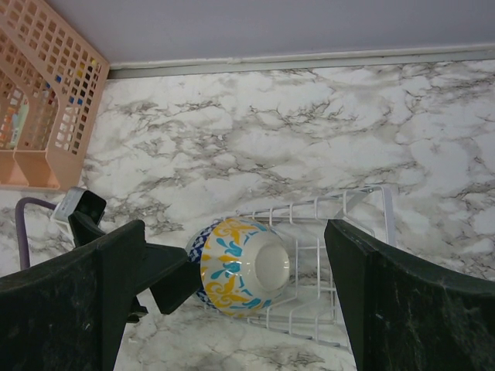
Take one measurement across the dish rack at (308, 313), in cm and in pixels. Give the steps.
Physical size ≈ 22.0 cm
Opposite edges: (306, 201), (328, 345)
Size in pixels = sqrt((328 - 306)^2 + (345 - 201)^2) = 146 px
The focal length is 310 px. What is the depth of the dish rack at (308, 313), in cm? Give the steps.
Depth = focal length * physical size / size in pixels = 310 * 22.0 / 146 = 46.7 cm
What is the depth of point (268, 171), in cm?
54.1
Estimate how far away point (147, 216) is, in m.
0.579
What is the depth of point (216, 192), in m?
0.555
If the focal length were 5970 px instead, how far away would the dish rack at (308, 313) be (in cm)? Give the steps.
Depth = focal length * physical size / size in pixels = 5970 * 22.0 / 146 = 899.6 cm
